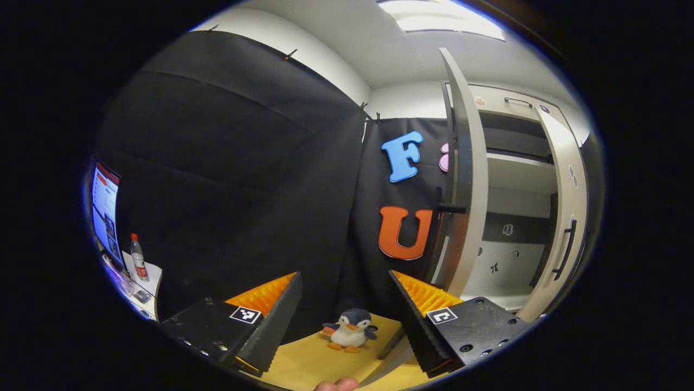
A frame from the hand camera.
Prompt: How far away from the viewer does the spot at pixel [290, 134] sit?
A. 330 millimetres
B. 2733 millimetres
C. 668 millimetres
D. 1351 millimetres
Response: C

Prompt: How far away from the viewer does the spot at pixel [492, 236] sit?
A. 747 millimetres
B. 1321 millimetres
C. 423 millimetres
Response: C

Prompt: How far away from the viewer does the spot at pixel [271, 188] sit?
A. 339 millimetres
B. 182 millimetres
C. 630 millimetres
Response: C

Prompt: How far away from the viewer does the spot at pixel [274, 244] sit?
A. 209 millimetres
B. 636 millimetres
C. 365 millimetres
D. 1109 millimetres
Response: B

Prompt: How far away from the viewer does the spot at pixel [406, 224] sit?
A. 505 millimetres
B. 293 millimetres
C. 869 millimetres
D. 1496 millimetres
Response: C

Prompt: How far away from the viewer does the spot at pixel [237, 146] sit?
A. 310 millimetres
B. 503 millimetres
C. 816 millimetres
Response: B

